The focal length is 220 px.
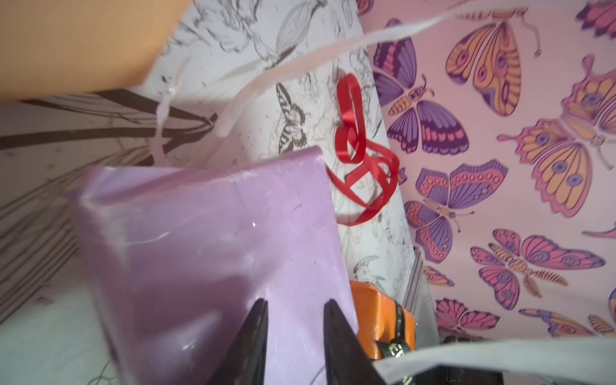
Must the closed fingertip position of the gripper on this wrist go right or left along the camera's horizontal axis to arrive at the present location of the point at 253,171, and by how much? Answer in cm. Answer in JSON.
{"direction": "left", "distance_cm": 2.2}

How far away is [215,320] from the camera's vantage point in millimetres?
86

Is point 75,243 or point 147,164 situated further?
point 147,164

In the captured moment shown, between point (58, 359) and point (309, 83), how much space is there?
322 mm

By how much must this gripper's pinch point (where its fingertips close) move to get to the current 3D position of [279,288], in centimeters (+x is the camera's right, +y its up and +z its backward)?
(-1.0, 0.1, -1.9)

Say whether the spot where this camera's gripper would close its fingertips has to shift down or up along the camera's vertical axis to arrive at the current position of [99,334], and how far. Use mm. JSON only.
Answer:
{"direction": "down", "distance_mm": 24}

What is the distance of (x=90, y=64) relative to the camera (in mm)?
98

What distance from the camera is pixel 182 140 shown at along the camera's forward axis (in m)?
0.163

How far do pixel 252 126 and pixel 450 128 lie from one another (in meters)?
0.491

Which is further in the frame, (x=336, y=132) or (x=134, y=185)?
(x=336, y=132)

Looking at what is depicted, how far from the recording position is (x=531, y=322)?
525mm

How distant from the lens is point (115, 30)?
84 millimetres

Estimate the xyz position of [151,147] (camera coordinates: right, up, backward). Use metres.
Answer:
(-0.099, 0.026, -0.147)

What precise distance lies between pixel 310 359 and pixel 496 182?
1.865ft

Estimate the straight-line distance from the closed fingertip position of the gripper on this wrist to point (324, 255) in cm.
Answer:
5.5

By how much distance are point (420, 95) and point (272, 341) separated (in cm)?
57.5

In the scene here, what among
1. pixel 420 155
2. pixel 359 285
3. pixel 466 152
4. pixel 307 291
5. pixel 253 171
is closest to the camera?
pixel 253 171

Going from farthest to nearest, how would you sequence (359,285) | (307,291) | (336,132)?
(336,132) → (359,285) → (307,291)

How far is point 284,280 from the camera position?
0.117 metres

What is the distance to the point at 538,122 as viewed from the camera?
41.3cm

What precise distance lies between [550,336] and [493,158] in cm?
42.8

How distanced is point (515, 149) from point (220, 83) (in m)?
0.576

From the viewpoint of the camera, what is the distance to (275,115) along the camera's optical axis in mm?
242

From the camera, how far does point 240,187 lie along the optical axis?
0.335 feet

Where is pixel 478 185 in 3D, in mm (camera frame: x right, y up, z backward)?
(419, 7, -498)

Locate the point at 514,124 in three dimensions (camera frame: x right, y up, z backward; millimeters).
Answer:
(437, 121, -433)
